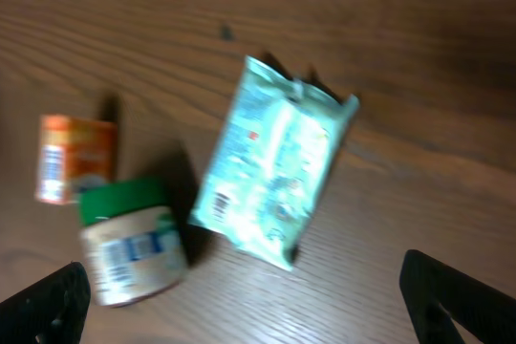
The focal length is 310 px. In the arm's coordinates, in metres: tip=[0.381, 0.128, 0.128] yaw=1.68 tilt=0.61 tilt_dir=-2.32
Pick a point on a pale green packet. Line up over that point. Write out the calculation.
Pale green packet: pixel (288, 120)
Spot straight below the gripper: (318, 224)
Gap right in the image ≈ -0.015 m
Gap up in the image ≈ 0.069 m
Image right, in the arm's axes = (cos(yaw), sin(yaw)) = (cos(1.68), sin(1.68)) = (-0.109, 0.994)
Image up, in the arm's axes = (-sin(yaw), cos(yaw)) = (-0.994, -0.109)
Move = gap right × image right + gap up × image up = -0.015 × (-0.109, 0.994) + 0.069 × (-0.994, -0.109) = (-0.067, -0.022) m
New position = tip + move = (0.381, 0.128) + (-0.067, -0.022) = (0.314, 0.106) m
Length of the move = √((-0.067)² + (-0.022)²) = 0.071 m
Lined up before the move (within 0.02 m)? 0.071 ≥ 0.02, so no
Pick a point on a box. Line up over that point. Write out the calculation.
Box: pixel (77, 139)
Spot straight below the gripper: (318, 224)
Gap right in the image ≈ -0.191 m
Gap up in the image ≈ 0.063 m
Image right, in the arm's axes = (cos(yaw), sin(yaw)) = (cos(1.68), sin(1.68)) = (-0.109, 0.994)
Image up, in the arm's axes = (-sin(yaw), cos(yaw)) = (-0.994, -0.109)
Move = gap right × image right + gap up × image up = -0.191 × (-0.109, 0.994) + 0.063 × (-0.994, -0.109) = (-0.042, -0.197) m
New position = tip + move = (0.381, 0.128) + (-0.042, -0.197) = (0.339, -0.069) m
Length of the move = √((-0.042)² + (-0.197)²) = 0.201 m
Lined up before the move (within 0.02 m)? 0.201 ≥ 0.02, so no
